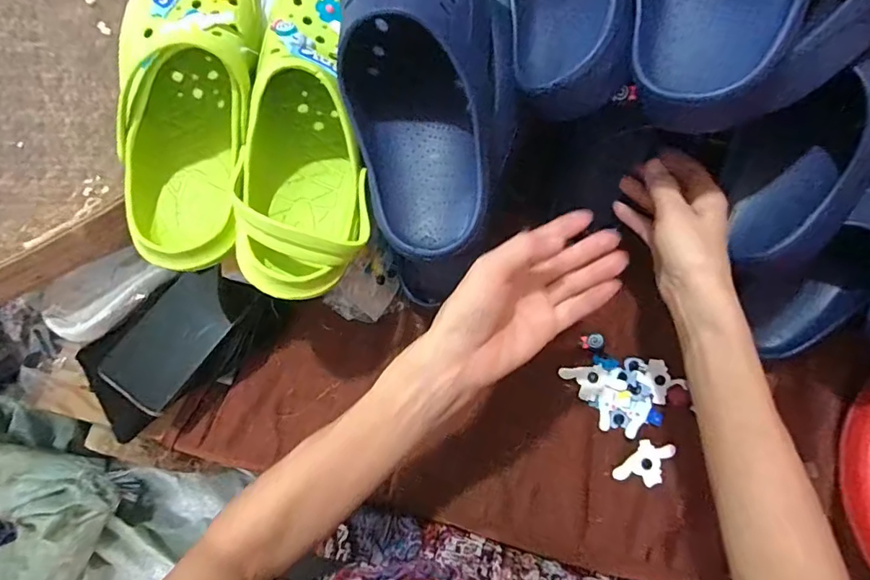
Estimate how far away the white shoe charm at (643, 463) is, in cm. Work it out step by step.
Edges: (612, 470), (662, 482)
Physical span ≈ 5.0 cm
Span in the image = √((662 - 612)² + (482 - 470)²) = 51 px
Focal length ≈ 500 px
Distance from the camera = focal length × physical span / span in the image = 500 × 5.0 / 51 = 49.0 cm
